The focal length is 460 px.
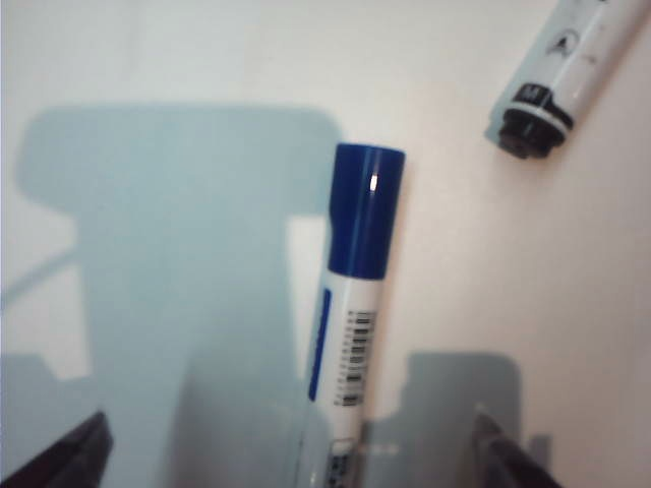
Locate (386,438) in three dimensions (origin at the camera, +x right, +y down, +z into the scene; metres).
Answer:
(0.015, 0.054, 0.130)

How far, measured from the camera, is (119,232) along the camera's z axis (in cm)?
12.2

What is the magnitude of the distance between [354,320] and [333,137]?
0.047m

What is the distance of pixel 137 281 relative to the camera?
4.86 inches

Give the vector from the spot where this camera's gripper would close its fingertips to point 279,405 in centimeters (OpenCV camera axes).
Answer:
(-0.6, 0.7, 3.4)

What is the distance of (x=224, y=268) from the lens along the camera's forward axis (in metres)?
0.123

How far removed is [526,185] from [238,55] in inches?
3.17

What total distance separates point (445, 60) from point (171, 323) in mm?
99

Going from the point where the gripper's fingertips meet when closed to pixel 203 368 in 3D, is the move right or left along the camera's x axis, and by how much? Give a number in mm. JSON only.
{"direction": "left", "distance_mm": 26}

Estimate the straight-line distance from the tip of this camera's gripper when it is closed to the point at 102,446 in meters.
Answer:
0.037

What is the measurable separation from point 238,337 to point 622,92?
0.118 metres

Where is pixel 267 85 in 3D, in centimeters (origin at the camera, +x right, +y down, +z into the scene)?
(-1.7, -4.0, 11.7)

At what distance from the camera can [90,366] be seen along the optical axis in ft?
0.416

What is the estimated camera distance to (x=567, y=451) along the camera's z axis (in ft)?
0.431

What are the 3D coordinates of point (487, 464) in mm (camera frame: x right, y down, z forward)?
(30, 43, 91)

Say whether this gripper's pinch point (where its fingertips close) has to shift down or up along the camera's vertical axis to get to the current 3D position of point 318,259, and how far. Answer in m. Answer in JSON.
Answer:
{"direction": "up", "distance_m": 0.034}

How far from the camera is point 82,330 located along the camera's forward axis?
0.411ft

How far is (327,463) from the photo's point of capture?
115 millimetres

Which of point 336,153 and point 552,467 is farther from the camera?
point 552,467

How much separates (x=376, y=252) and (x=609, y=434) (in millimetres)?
88

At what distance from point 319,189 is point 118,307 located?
0.063 meters

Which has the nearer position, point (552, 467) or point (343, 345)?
point (343, 345)

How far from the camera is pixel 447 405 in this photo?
12.9 cm

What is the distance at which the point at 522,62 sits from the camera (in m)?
0.116
